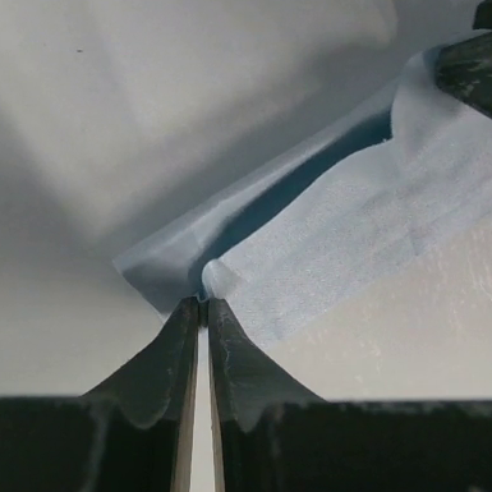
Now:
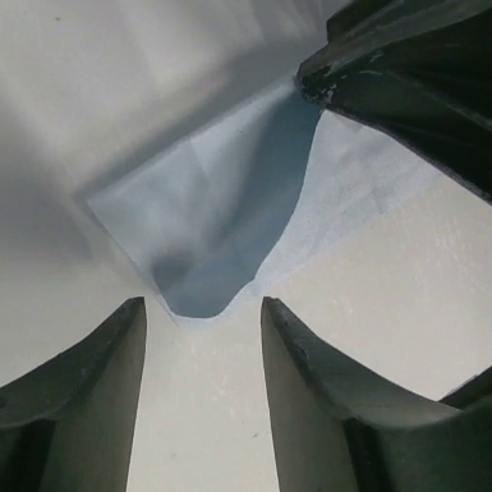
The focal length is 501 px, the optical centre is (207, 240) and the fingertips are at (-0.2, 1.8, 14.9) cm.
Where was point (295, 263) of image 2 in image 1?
[323, 306]
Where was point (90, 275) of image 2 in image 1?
[110, 319]
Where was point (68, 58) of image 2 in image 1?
[90, 94]
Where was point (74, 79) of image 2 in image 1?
[96, 118]
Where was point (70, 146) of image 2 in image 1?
[90, 189]
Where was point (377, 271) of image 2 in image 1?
[408, 313]
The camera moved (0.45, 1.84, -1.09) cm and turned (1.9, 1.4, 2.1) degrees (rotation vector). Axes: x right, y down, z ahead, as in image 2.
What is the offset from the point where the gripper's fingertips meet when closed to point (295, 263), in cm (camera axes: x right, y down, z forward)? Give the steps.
Match in image 1: (323, 306)
Lens distortion: small
Corrected for the turn = (323, 306) rotated by (-1.9, -1.4, -2.1) degrees = (313, 318)
Parallax in y = 318 - 263 = 55 px
Pixels from centre = 318 - 240 = 78 px
Depth = (focal length * move down - pixels from centre * move ahead) / parallax = (501 * 1.84 - 78 * (-1.09)) / 55 = (921.84 - (-85.02)) / 55 = 1006.86 / 55 = 18.3 cm
Right of the camera = (x - centre x) * depth / focal length = (295 - 207) * 18.3 / 501 = 3.2 cm
Down from the camera = (y - centre y) * depth / focal length = (263 - 240) * 18.3 / 501 = 0.8 cm
From the fingertips = (right, down, depth) - fingertips = (3.2, 0.8, 18.3) - (-0.2, 1.8, 14.9) = (3.4, -1.0, 3.4) cm
Is that point where the fingertips would close? no
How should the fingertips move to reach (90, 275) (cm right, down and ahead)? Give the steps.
Match in image 1: (110, 319)
Lens distortion: small
Corrected for the turn = (110, 319) rotated by (-1.9, -1.4, -2.1) degrees = (100, 340)
Parallax in y = 340 - 275 = 65 px
Pixels from centre = 340 - 240 = 100 px
Depth = (focal length * move down - pixels from centre * move ahead) / parallax = (501 * 1.84 - 100 * (-1.09)) / 65 = (921.84 - (-109)) / 65 = 1030.84 / 65 = 15.9 cm
Right of the camera = (x - centre x) * depth / focal length = (90 - 207) * 15.9 / 501 = -3.7 cm
Down from the camera = (y - centre y) * depth / focal length = (275 - 240) * 15.9 / 501 = 1.1 cm
From the fingertips = (right, down, depth) - fingertips = (-3.7, 1.1, 15.9) - (-0.2, 1.8, 14.9) = (-3.5, -0.7, 1.0) cm
Is that point where the fingertips would close? maybe
